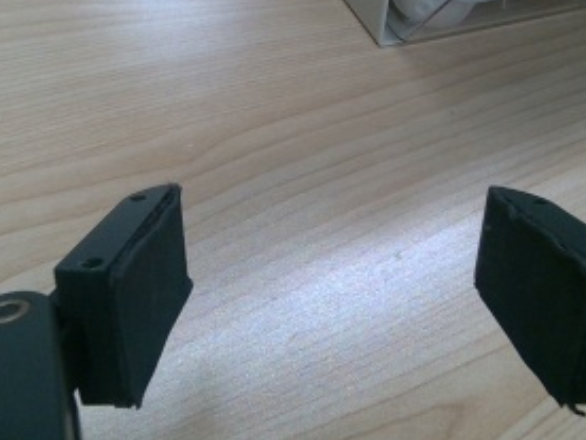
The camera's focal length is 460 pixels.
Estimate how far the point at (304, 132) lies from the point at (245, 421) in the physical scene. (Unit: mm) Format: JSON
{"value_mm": 116}
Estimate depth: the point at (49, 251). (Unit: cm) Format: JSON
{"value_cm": 15.8}
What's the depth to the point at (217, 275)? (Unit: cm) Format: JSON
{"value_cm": 16.0}
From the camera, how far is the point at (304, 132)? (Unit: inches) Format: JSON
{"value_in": 7.8}
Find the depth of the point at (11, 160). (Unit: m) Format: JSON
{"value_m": 0.175}
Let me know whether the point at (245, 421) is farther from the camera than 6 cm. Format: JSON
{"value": true}
